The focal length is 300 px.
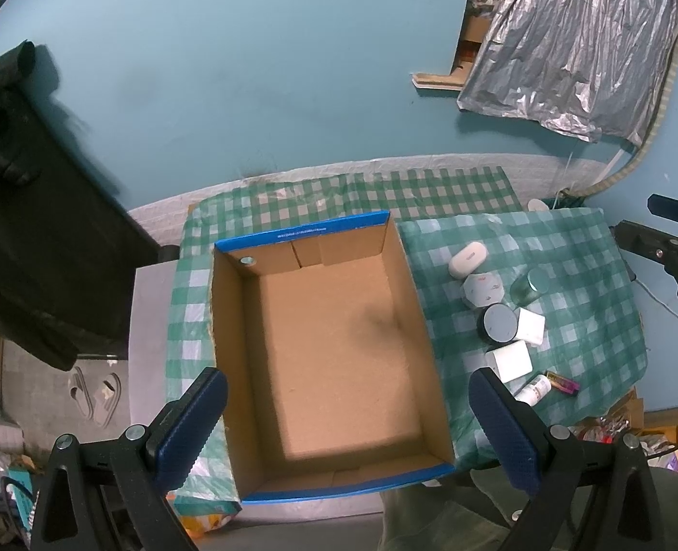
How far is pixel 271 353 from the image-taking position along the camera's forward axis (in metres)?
0.393

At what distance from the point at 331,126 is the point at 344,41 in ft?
0.871

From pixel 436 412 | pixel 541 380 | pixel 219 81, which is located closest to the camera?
pixel 436 412

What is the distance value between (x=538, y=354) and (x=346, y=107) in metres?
0.717

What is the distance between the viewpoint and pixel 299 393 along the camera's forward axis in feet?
1.210

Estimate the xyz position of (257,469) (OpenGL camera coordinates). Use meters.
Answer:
(-0.102, -0.237, -0.296)

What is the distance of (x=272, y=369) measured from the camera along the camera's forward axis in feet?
1.258

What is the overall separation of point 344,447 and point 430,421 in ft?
0.381

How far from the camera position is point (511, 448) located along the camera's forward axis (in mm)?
67

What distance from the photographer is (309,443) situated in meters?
0.340

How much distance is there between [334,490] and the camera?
0.238m

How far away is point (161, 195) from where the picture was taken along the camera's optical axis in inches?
34.00

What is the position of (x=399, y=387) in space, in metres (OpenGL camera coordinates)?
(0.080, -0.148, -0.367)

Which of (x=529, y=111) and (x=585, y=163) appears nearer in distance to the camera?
(x=529, y=111)

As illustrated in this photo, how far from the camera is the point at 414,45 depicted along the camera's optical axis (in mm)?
525

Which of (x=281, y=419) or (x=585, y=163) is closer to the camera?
(x=281, y=419)

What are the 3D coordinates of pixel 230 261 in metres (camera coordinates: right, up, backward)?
(-0.148, 0.020, -0.384)

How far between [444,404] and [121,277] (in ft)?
3.394

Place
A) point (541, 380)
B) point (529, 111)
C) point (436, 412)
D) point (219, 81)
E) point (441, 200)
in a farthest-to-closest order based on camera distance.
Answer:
point (441, 200) → point (529, 111) → point (219, 81) → point (541, 380) → point (436, 412)

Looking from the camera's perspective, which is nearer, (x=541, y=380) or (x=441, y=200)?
(x=541, y=380)

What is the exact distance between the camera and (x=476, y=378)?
0.097 meters

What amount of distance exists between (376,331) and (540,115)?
0.820 metres

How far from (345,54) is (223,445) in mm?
795
